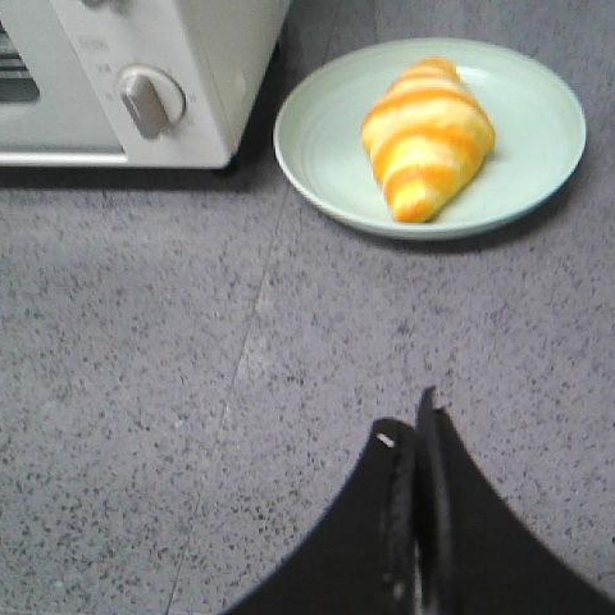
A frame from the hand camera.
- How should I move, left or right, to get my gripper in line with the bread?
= right
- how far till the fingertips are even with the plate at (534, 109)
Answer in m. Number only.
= 0.349
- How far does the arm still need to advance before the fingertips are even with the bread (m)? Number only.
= 0.279
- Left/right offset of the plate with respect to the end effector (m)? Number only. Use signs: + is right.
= +0.085
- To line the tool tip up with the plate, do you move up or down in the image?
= up
